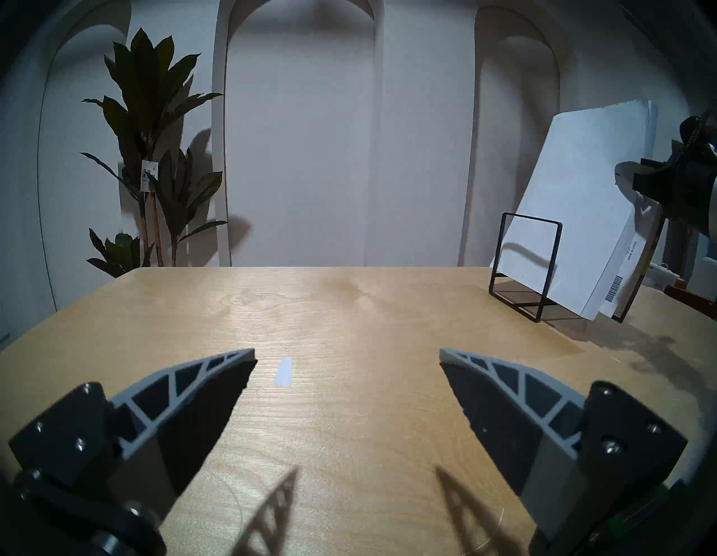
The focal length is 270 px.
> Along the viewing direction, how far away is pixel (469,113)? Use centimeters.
About 130.5 centimeters from the camera.
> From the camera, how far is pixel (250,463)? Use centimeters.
It's about 15.7 centimeters away.
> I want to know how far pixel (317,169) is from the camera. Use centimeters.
Roughly 145.4 centimeters.
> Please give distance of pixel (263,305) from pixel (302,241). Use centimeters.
Close to 120.1 centimeters.
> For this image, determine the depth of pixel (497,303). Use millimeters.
Depth: 423 millimeters.
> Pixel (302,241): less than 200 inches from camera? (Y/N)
Y
